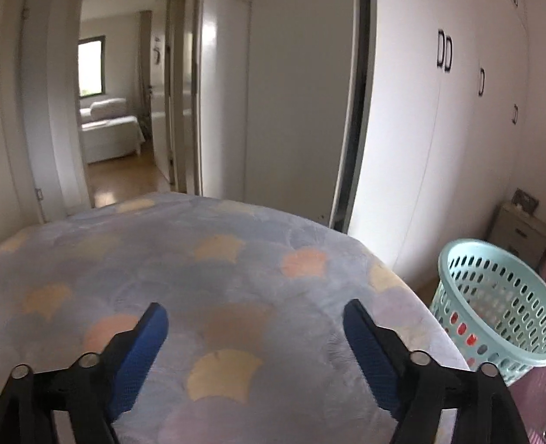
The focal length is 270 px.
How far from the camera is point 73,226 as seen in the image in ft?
0.915

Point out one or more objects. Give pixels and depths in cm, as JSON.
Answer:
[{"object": "patterned blanket", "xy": [179, 278], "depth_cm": 23.1}]

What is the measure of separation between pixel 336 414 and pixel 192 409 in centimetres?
9.1

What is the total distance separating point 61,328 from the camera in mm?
159

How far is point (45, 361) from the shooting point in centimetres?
12.9

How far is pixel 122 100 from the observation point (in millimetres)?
3452

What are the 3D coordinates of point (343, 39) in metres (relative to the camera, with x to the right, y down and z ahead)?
(0.157, -0.391, 0.463)

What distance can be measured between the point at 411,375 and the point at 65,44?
7.676 ft

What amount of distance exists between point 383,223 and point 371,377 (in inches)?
27.60

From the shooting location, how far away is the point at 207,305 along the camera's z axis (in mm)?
209

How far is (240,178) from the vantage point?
109.6cm

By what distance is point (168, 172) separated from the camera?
7.888 ft

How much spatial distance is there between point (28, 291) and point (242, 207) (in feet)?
0.922

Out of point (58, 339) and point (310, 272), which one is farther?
point (310, 272)

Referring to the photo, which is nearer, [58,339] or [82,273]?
[58,339]

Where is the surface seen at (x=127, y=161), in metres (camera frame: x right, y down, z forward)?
(-1.838, -0.792, 2.991)

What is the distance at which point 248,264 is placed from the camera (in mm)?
258

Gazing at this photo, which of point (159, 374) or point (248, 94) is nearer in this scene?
point (159, 374)
